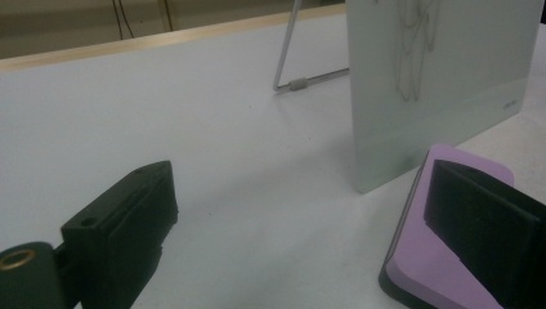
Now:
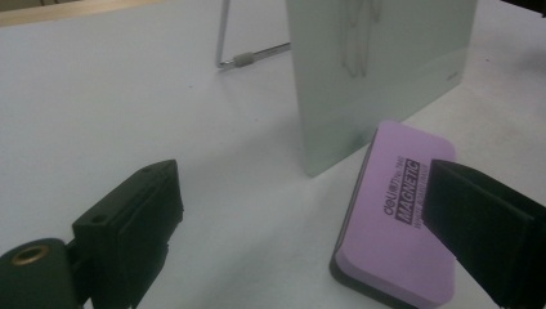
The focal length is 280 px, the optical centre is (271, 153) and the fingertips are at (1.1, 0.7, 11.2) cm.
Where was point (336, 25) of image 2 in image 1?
[392, 52]
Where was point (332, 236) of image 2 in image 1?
[382, 250]
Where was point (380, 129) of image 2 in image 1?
[432, 151]
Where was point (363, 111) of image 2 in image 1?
[416, 133]
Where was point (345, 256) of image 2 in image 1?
[397, 266]
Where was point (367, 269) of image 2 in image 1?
[419, 280]
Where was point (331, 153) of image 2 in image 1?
[382, 172]
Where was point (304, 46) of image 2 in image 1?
[361, 71]
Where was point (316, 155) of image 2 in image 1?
[366, 172]
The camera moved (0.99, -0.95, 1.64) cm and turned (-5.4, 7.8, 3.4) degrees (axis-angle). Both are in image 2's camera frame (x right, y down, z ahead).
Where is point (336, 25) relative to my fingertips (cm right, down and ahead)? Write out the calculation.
In image 1: (392, 52)
Lens distortion: small
Corrected for the turn = (392, 52) rotated by (5.4, -7.8, -3.4) degrees = (346, 21)
Shift in x = 346 − 336 = 10 px
Pixels from centre = 346 − 271 = 75 px
Depth = (focal length × move right − pixels from centre × move ahead) ÷ shift = (280 × 0.99 − 75 × 1.64) ÷ 10 = (277.2 − 123) ÷ 10 = 154.2 ÷ 10 = 15.4 cm
Right of the camera ≈ 3.6 cm
Down from the camera ≈ -7.2 cm
From the fingertips = (right, down, depth) − fingertips = (3.6, -7.2, 15.4) − (1.1, 0.7, 11.2) = (2.5, -7.9, 4.2) cm
Between the fingers? no
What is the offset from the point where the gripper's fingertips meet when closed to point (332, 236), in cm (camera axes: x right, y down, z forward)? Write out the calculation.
In image 1: (382, 250)
Lens distortion: small
Corrected for the turn = (382, 250) rotated by (5.4, -7.8, -3.4) degrees = (342, 213)
Shift in y = 213 − 236 = -23 px
Pixels from centre = 213 − 153 = 60 px
Depth = (focal length × move down − pixels from centre × move ahead) ÷ shift = (280 × (-0.95) − 60 × 1.64) ÷ (-23) = (-266 − 98.4) ÷ (-23) = -364.4 ÷ (-23) = 15.8 cm
Right of the camera = (x − centre x) × depth ÷ focal length = (332 − 271) × 15.8 ÷ 280 = 3.4 cm
Down from the camera = (y − centre y) × depth ÷ focal length = (236 − 153) × 15.8 ÷ 280 = 4.7 cm
From the fingertips = (right, down, depth) − fingertips = (3.4, 4.7, 15.8) − (1.1, 0.7, 11.2) = (2.3, 4.0, 4.6) cm
Between the fingers? no
